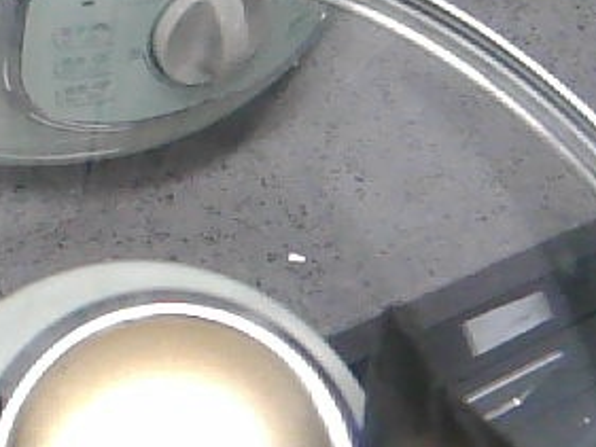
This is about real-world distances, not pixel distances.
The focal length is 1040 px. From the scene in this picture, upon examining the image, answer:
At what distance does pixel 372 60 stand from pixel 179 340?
33.3 centimetres

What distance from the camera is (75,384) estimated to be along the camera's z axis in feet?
0.354

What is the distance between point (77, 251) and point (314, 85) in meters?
0.124

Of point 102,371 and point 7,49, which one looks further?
point 7,49

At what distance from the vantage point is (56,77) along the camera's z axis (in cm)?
30.0

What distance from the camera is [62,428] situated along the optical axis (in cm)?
10.6

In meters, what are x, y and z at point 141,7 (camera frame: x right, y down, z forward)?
(-0.044, -0.061, 0.290)

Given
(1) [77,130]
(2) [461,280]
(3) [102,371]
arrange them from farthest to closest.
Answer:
(2) [461,280], (1) [77,130], (3) [102,371]

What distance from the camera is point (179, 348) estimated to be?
0.112 m

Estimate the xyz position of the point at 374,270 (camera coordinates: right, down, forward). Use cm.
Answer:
(2.7, 1.6, 37.3)

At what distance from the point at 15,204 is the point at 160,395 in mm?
266

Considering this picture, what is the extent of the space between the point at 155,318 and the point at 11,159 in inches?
9.51

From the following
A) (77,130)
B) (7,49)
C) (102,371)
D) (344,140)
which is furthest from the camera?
(344,140)

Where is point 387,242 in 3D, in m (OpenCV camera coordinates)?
(0.032, 0.007, 0.381)

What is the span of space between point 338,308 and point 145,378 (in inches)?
9.98

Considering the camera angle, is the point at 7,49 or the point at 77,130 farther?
the point at 77,130

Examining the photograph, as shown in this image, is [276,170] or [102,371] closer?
[102,371]

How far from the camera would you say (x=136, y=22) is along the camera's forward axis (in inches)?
11.56

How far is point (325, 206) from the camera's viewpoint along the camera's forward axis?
385mm

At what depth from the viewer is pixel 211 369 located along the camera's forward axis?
4.39 inches

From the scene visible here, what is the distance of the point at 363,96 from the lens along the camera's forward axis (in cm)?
42.0

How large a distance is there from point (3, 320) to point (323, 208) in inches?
10.67

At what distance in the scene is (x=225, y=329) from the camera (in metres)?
0.113
